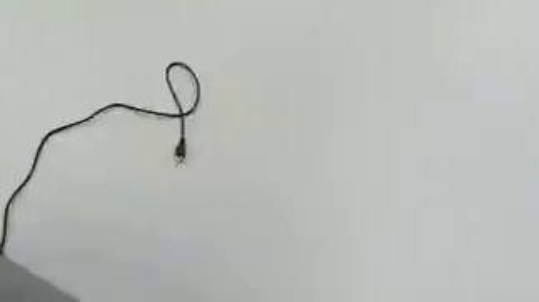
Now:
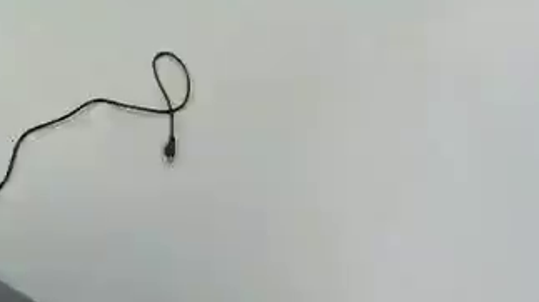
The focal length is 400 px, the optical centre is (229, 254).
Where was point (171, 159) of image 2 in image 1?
[181, 159]
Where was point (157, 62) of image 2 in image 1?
[169, 71]
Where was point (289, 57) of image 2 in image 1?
[290, 68]
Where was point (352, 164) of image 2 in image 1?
[348, 165]
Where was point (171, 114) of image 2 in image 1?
[181, 118]
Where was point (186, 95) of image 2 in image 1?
[195, 101]
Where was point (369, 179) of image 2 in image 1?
[363, 179]
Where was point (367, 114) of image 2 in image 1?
[362, 120]
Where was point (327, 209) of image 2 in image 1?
[324, 206]
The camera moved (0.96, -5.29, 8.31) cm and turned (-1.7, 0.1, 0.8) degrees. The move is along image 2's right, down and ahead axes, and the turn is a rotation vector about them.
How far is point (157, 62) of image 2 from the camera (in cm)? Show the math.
Match in image 1: (169, 71)
Lens distortion: small
Without the rotation = (169, 71) rotated by (1.7, -0.1, -0.8) degrees = (165, 57)
Parallax in x = 165 - 157 = 8 px, too small to triangulate
Depth ≈ 102.3 cm
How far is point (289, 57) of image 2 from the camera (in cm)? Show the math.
Match in image 1: (290, 68)
Lens distortion: small
Without the rotation = (290, 68) rotated by (1.7, -0.1, -0.8) degrees = (287, 53)
Parallax in y = 53 - 57 = -4 px, too small to triangulate
Depth ≈ 103.3 cm
